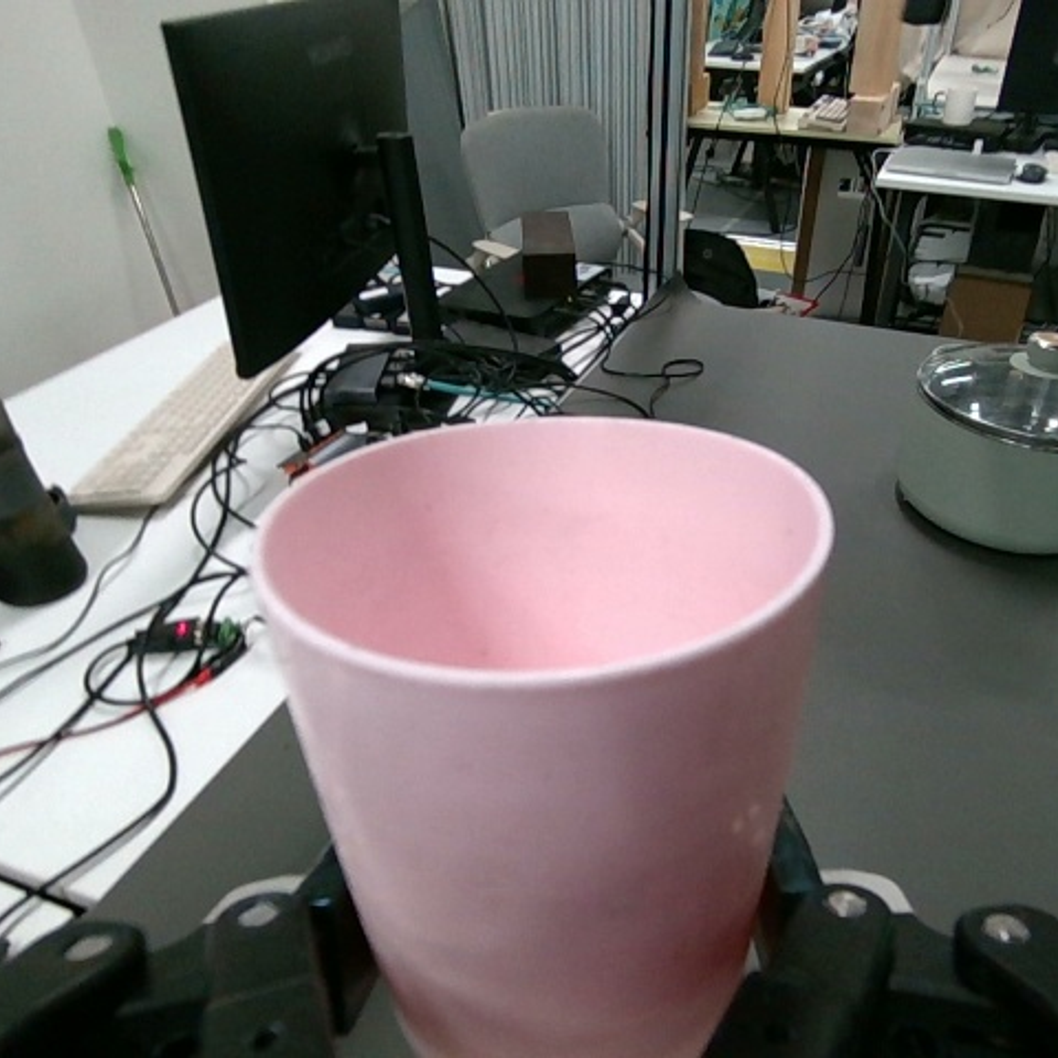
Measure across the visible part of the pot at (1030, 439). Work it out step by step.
Physical size ≈ 21.8 cm
Edge pixels: (1007, 549), (1054, 333)
Apparent size = sqrt((1054 - 1007)^2 + (549 - 333)^2) = 221 px
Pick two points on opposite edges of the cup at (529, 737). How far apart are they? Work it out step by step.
Physical size ≈ 5.3 cm
Edge pixels: (300, 737), (792, 737)
Apparent size = 792 - 300 = 492 px
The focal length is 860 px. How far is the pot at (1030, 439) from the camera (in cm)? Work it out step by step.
Distance from the camera = focal length * physical size / apparent size = 860 * 21.8 / 221 = 84.8 cm
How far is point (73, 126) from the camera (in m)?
2.185
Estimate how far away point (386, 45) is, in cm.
106.1
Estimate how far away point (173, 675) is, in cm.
73.3
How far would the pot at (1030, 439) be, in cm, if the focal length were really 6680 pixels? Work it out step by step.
Distance from the camera = focal length * physical size / apparent size = 6680 * 21.8 / 221 = 658.9 cm
